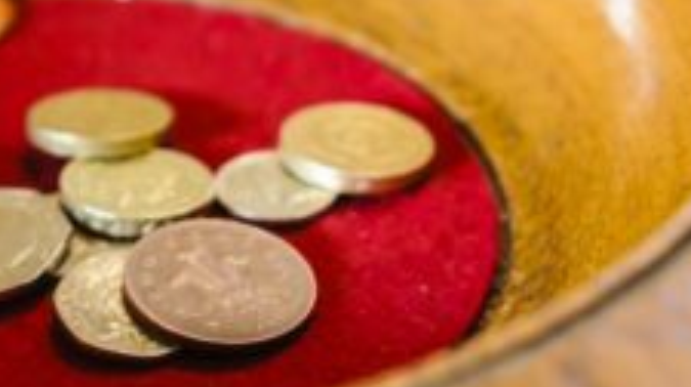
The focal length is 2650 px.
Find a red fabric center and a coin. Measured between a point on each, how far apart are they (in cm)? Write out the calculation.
Red fabric center: pixel (4, 354), depth ≈ 35.2 cm
Coin: pixel (219, 284), depth ≈ 35.4 cm
Difference across the image ≈ 3.0 cm
Depth difference = 35.4 - 35.2 = 0.2 cm
Distance = √(difference across the image² + depth difference²) = √(3.0² + 0.2²) = 3.0 cm
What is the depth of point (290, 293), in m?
0.352
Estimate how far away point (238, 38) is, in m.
0.427
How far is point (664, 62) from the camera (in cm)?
36.9
